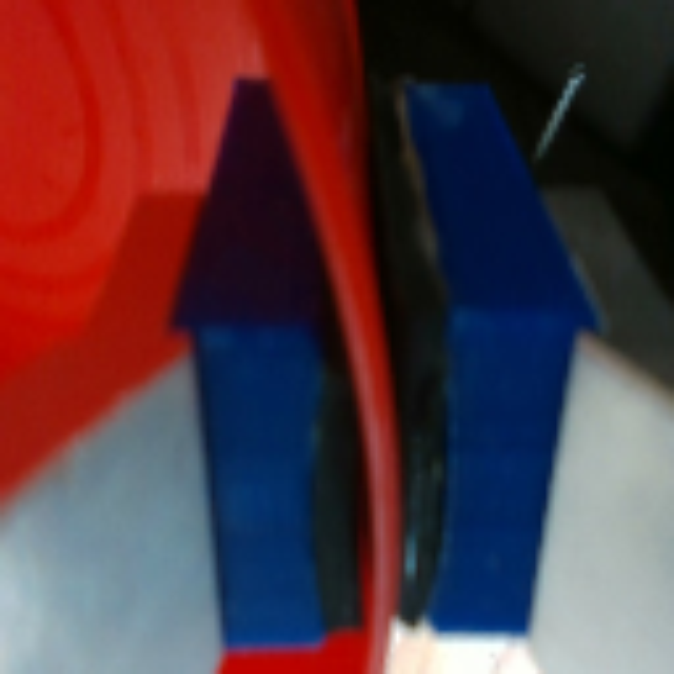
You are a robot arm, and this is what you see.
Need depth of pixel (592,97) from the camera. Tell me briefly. Roughly 306 mm.
